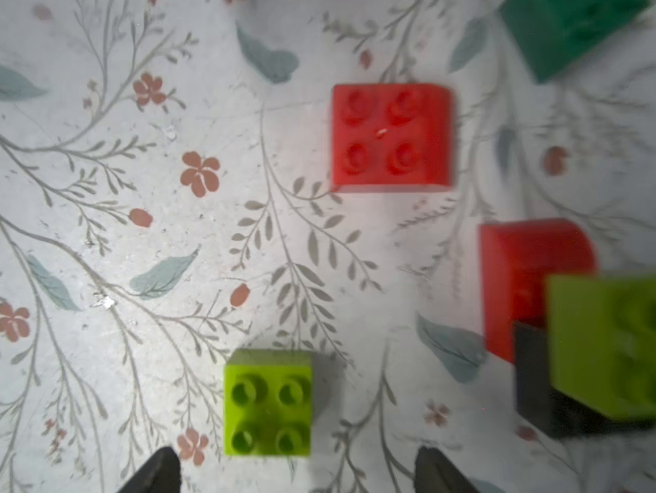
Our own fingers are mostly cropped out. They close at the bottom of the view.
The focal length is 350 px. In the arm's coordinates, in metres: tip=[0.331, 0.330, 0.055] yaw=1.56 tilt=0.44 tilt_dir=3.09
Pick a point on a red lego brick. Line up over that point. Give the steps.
Red lego brick: at (390, 120)
Spot straight below the gripper: (301, 422)
Error right in the picture ~ 0.030 m
Error up in the picture ~ 0.099 m
Picture right, in the arm's axes = (cos(yaw), sin(yaw)) = (cos(1.56), sin(1.56)) = (0.011, 1.000)
Picture up, in the arm's axes = (-sin(yaw), cos(yaw)) = (-1.000, 0.011)
Move = error right * picture right + error up * picture up = 0.030 * (0.011, 1.000) + 0.099 * (-1.000, 0.011) = (-0.099, 0.031) m
New position = tip + move = (0.331, 0.330) + (-0.099, 0.031) = (0.232, 0.361) m
Length of the move = sqrt((-0.099)**2 + 0.031**2) = 0.104 m
Already lined up (within 0.02 m)? 0.104 >= 0.02, so no
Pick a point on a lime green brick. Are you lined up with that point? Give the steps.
Lime green brick: at (267, 377)
Spot straight below the gripper: (301, 422)
Error right in the picture ~ -0.012 m
Error up in the picture ~ 0.015 m
Picture right, in the arm's axes = (cos(yaw), sin(yaw)) = (cos(1.56), sin(1.56)) = (0.011, 1.000)
Picture up, in the arm's axes = (-sin(yaw), cos(yaw)) = (-1.000, 0.011)
Move = error right * picture right + error up * picture up = -0.012 * (0.011, 1.000) + 0.015 * (-1.000, 0.011) = (-0.015, -0.012) m
New position = tip + move = (0.331, 0.330) + (-0.015, -0.012) = (0.316, 0.318) m
Length of the move = sqrt((-0.015)**2 + (-0.012)**2) = 0.019 m
Lined up (within 0.02 m)? 0.019 < 0.02, so yes
